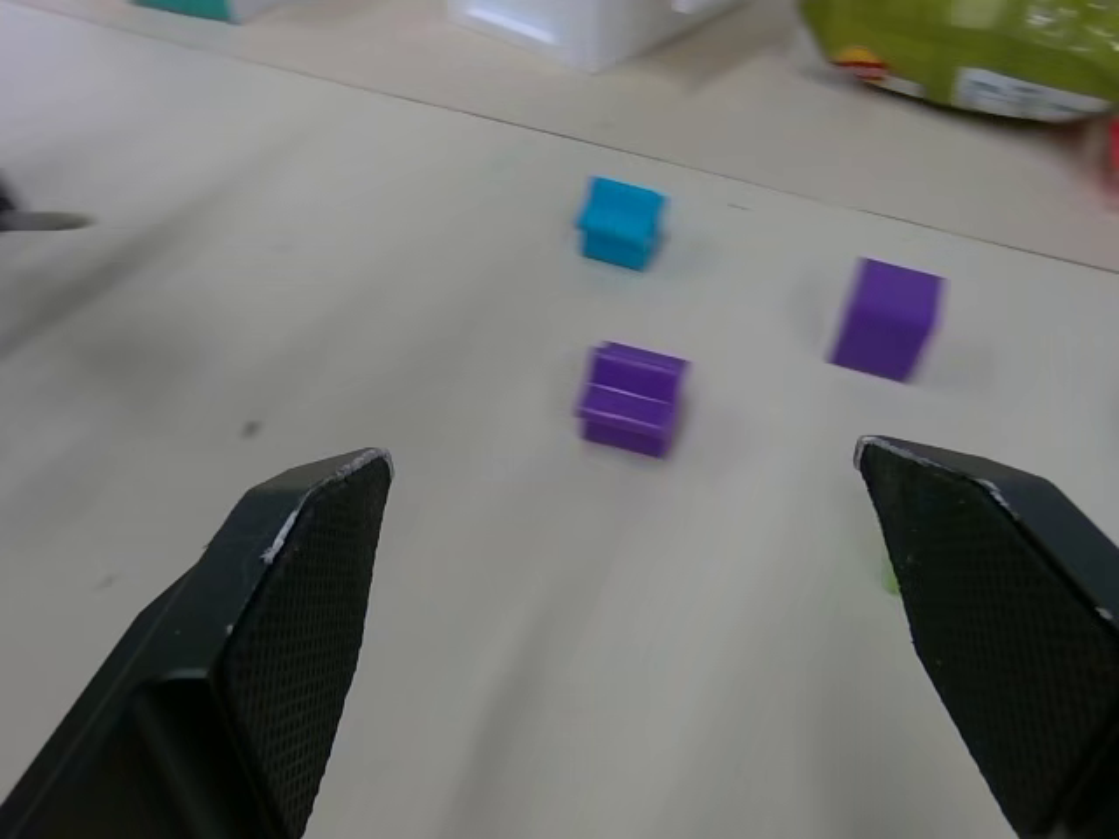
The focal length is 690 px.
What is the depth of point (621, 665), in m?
0.173
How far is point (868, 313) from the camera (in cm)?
23.0
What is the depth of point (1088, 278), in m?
0.267
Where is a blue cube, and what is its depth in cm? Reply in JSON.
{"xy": [619, 222], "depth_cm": 27.7}
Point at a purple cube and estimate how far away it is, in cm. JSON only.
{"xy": [896, 301], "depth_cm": 22.6}
